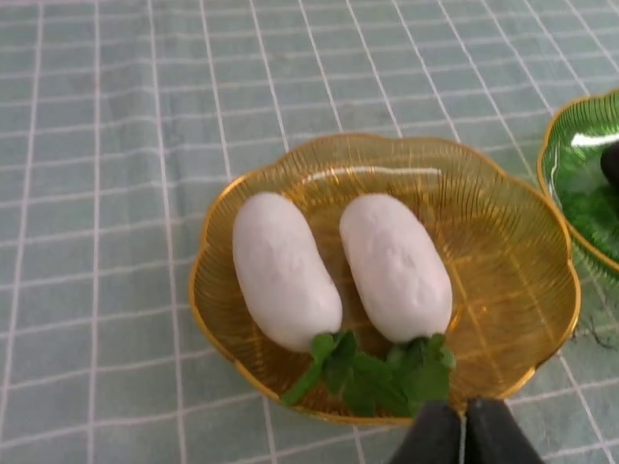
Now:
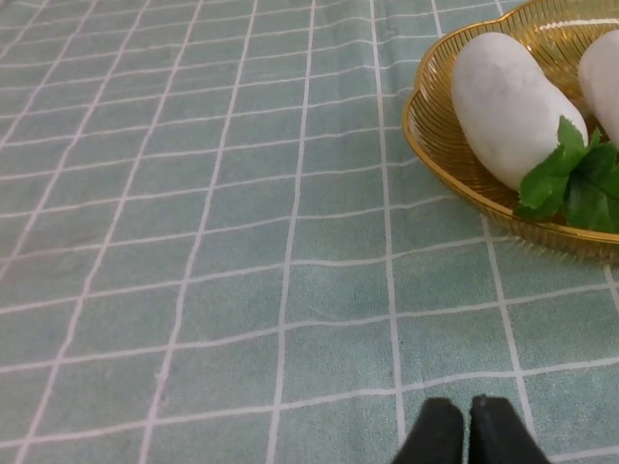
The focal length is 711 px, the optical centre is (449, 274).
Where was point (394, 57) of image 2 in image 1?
[180, 172]
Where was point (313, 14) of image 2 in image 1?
[98, 106]
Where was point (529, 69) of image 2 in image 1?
[296, 248]
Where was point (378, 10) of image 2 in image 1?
[163, 106]
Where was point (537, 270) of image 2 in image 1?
[301, 421]
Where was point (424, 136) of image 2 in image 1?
[206, 297]
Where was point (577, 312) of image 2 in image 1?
[329, 461]
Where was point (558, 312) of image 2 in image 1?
[315, 462]
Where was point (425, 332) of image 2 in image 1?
out of view
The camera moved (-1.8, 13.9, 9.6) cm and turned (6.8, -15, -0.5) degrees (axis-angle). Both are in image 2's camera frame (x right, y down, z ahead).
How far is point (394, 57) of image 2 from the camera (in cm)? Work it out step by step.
In image 1: (180, 172)
Lens distortion: small
With the camera's turn undone = (180, 172) rotated by (-6.8, 15, 0.5) degrees = (380, 260)
Parallax in y = 260 - 57 = 203 px
Pixels from centre = 260 - 274 = -14 px
Depth = (focal length × move down - pixels from centre × move ahead) / parallax = (711 × 13.9 - (-14) × 9.6) / 203 = (9882.9 - (-134.4)) / 203 = 10017.3 / 203 = 49.3 cm
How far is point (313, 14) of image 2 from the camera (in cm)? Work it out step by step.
In image 1: (98, 106)
Lens distortion: small
With the camera's turn undone = (98, 106) rotated by (-6.8, 15, 0.5) degrees = (313, 202)
Parallax in y = 202 - 14 = 188 px
Pixels from centre = 202 - 274 = -72 px
Depth = (focal length × move down - pixels from centre × move ahead) / parallax = (711 × 13.9 - (-72) × 9.6) / 188 = (9882.9 - (-691.2)) / 188 = 10574.1 / 188 = 56.2 cm
